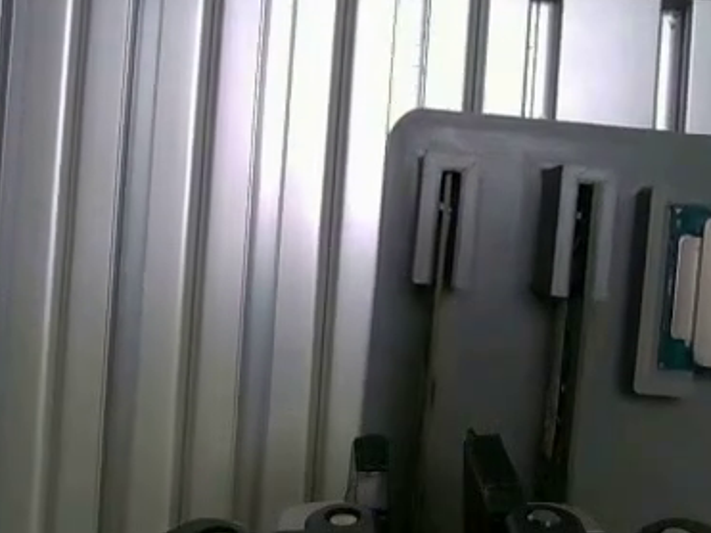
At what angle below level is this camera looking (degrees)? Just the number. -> 88
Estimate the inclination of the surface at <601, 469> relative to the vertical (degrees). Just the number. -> 89
